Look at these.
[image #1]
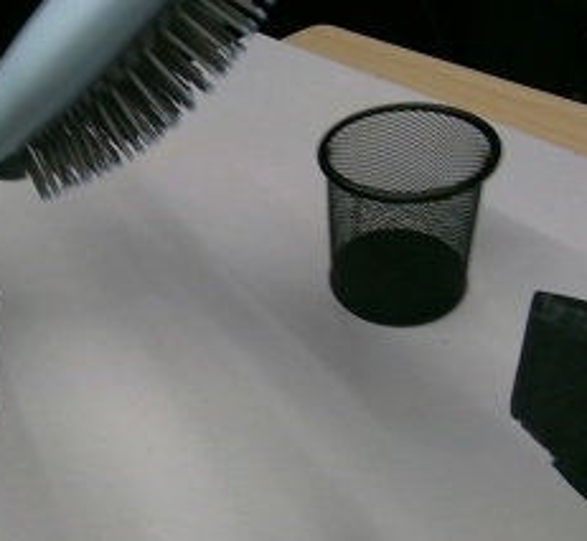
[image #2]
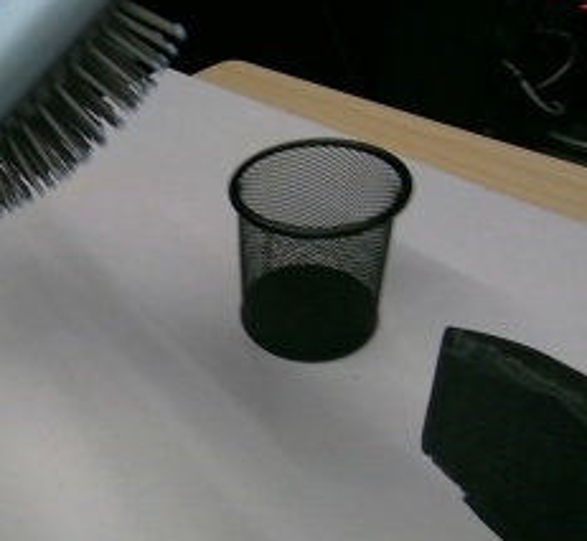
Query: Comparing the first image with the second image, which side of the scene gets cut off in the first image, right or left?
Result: right
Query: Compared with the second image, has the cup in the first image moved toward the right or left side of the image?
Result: right
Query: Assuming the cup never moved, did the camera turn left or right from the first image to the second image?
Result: right
